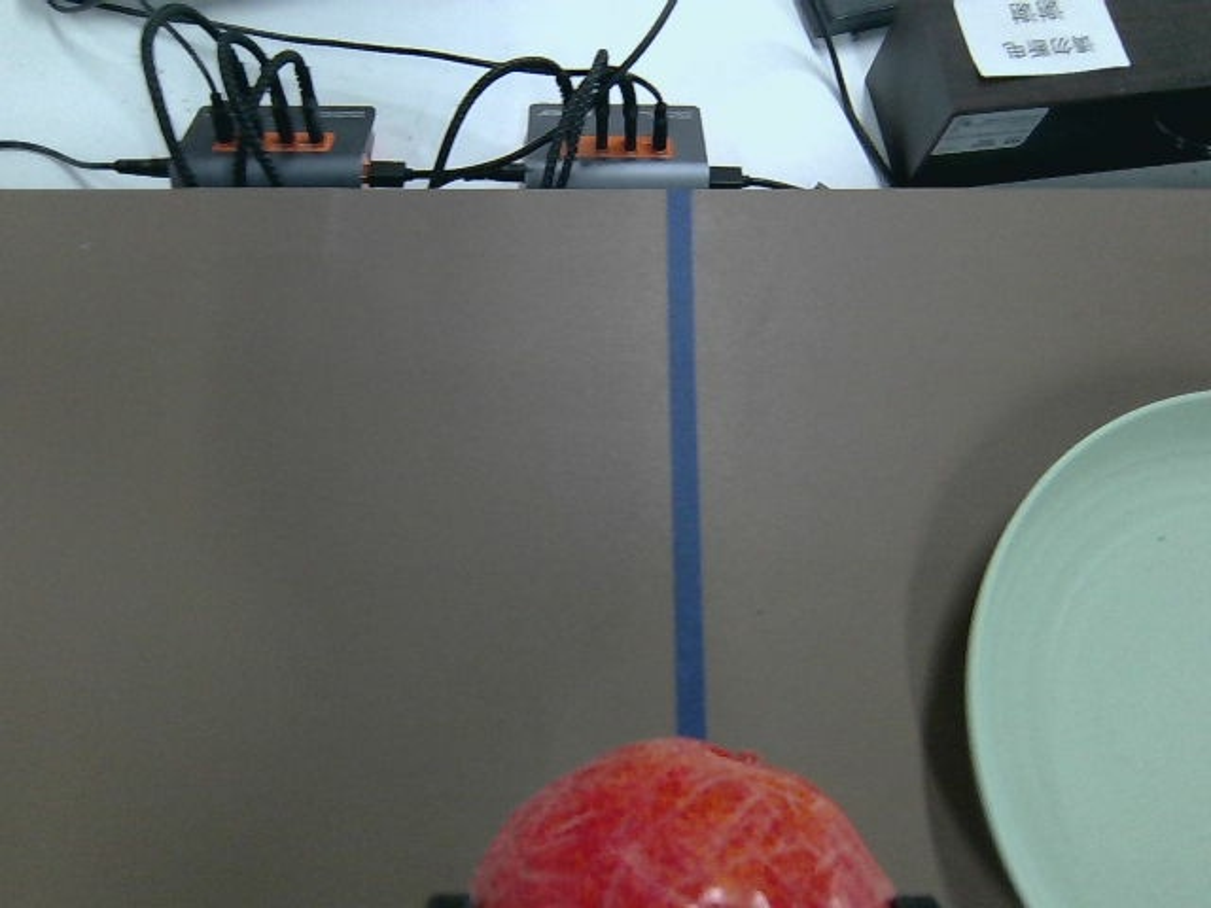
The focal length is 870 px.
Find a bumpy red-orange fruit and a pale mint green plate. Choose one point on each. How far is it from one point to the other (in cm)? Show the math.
Bumpy red-orange fruit: at (670, 821), depth ≈ 12.9 cm
Pale mint green plate: at (1090, 628), depth ≈ 30.9 cm
Offset across the image ≈ 16.3 cm
Depth offset = 30.9 - 12.9 = 18.0 cm
Total distance = √(offset across the image² + depth offset²) = √(16.3² + 18.0²) = 24.3 cm
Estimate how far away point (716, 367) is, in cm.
33.9
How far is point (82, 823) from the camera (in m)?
0.277
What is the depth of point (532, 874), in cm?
13.0
